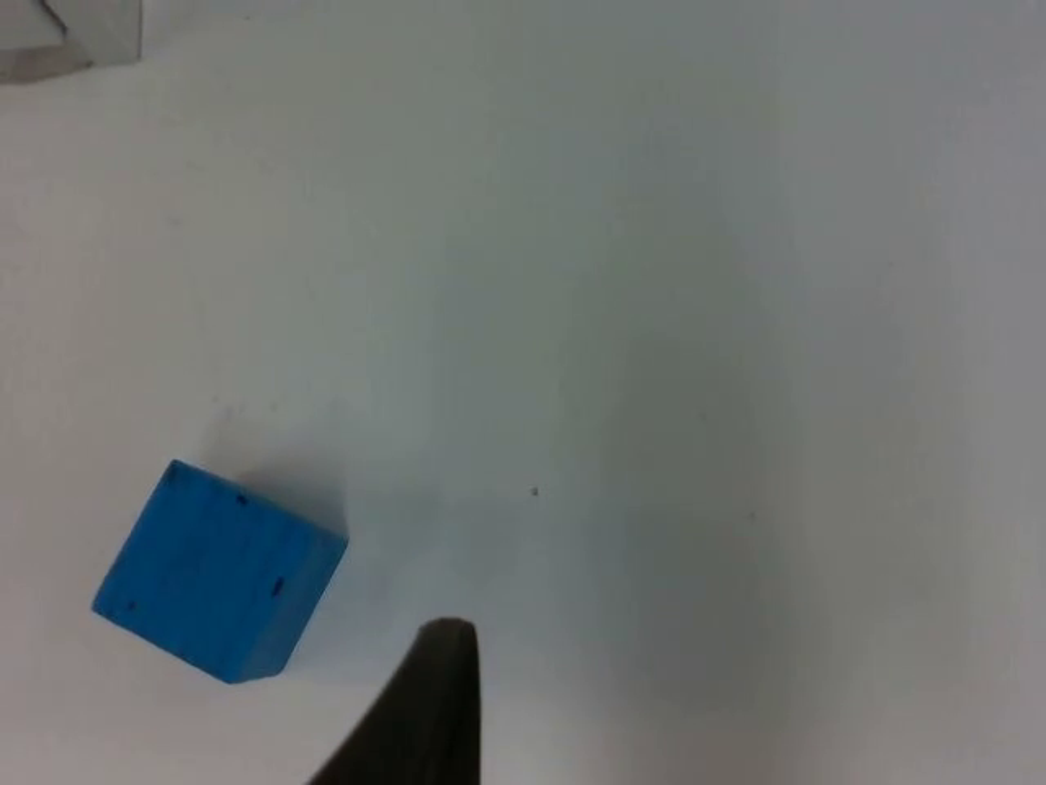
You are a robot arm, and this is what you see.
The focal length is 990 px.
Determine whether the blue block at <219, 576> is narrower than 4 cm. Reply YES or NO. NO
